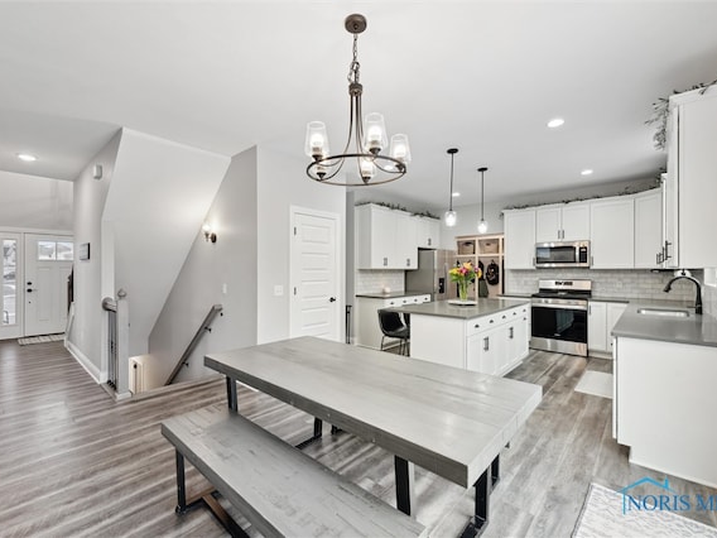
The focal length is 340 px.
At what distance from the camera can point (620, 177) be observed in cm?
534

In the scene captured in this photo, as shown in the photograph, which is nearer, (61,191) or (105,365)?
(105,365)

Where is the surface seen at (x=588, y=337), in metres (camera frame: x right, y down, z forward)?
(3.60, 1.08, 5.36)

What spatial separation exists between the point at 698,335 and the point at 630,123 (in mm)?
2112

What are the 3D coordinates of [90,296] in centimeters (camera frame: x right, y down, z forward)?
(-356, 36, 441)

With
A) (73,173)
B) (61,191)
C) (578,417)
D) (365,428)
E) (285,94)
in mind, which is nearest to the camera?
(365,428)

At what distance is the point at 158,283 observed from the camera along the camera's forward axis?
17.4ft

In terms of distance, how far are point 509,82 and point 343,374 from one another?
2.46m

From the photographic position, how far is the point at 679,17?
6.36ft

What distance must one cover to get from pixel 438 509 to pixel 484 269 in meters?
5.60

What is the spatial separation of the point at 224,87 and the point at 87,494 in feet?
9.56

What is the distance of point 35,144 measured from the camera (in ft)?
12.2

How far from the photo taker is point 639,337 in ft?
8.07

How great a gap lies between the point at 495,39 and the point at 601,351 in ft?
16.7

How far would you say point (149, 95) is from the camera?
2.73 m

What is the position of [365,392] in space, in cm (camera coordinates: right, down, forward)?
(3, 59, 162)

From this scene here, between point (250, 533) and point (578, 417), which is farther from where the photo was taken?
point (578, 417)

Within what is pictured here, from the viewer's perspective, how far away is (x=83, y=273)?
4.71m

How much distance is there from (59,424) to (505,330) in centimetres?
473

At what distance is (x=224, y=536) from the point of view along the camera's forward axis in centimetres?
174

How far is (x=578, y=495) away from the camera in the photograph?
82.8 inches

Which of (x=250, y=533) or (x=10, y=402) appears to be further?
(x=10, y=402)

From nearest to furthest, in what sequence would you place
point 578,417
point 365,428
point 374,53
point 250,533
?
point 365,428 → point 250,533 → point 374,53 → point 578,417
